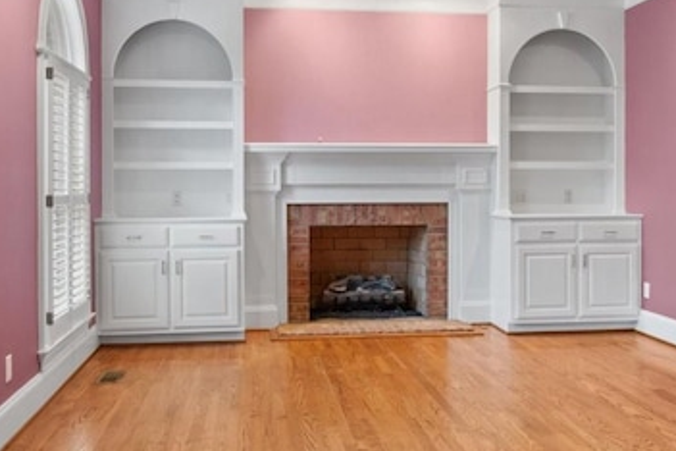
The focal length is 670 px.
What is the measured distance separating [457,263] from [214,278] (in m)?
2.05

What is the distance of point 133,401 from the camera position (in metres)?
3.71

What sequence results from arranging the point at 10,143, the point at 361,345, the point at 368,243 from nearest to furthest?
the point at 10,143 < the point at 361,345 < the point at 368,243

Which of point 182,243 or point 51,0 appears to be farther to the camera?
point 182,243

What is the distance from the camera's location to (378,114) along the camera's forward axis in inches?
224

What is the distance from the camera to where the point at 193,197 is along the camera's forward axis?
17.9 feet

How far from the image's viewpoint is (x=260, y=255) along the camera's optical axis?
5.47m

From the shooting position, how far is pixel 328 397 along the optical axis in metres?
3.74

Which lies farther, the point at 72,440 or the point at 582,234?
the point at 582,234

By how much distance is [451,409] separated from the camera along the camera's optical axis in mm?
3529

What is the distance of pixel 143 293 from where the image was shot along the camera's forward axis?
4973 millimetres

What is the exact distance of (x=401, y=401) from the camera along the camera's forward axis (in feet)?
12.0

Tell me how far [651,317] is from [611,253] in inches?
22.5

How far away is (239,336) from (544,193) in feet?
9.27

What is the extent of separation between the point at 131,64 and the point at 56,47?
37.4 inches

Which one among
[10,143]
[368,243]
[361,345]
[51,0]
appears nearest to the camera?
[10,143]

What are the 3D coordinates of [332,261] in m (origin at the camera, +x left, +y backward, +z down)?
(0.05, -6.05, 0.32)

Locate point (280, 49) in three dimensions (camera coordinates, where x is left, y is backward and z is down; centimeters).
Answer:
(48, -557, -148)

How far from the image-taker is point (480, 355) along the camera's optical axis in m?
4.67

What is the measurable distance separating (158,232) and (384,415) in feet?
7.72

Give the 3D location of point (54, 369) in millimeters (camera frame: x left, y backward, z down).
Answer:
(1586, -3845, 801)

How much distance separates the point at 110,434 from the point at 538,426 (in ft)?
6.70

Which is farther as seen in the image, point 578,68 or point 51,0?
point 578,68
